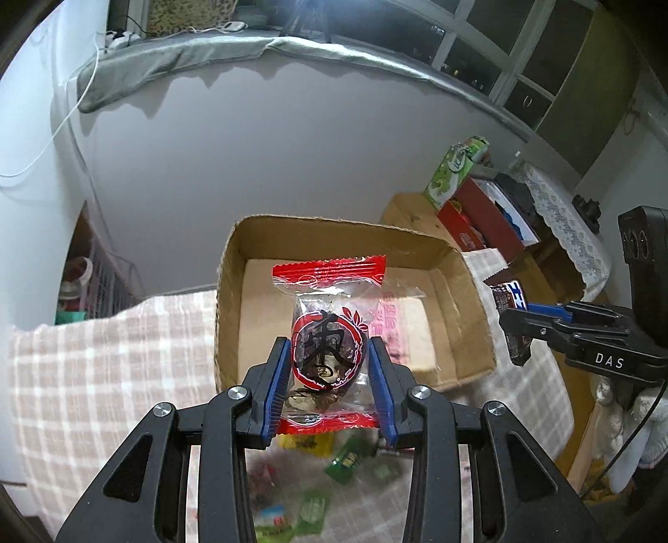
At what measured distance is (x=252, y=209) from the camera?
70.1 cm

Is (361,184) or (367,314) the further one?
(361,184)

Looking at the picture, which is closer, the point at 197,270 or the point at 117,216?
the point at 117,216

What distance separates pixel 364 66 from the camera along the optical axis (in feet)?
1.416

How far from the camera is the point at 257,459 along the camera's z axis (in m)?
0.175

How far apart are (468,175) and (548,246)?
0.891 m

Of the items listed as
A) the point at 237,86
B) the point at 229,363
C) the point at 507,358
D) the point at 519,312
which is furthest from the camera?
the point at 237,86

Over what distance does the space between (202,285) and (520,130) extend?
4.772 ft

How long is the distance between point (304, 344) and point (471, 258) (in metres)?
0.387

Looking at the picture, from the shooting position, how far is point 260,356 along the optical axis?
0.222 metres

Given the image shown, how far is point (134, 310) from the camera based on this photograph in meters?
0.209

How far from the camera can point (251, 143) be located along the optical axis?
1.709 feet

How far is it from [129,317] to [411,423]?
26.6 cm

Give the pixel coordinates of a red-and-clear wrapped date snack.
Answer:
(330, 330)

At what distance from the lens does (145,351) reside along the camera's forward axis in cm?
19.4

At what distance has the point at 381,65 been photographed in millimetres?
434

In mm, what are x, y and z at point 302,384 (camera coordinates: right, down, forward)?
(-11, 45, 101)

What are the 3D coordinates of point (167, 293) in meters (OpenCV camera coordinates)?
(-0.629, 0.062, 0.855)

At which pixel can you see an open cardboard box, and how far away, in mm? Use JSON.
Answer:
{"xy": [292, 232], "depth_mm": 257}
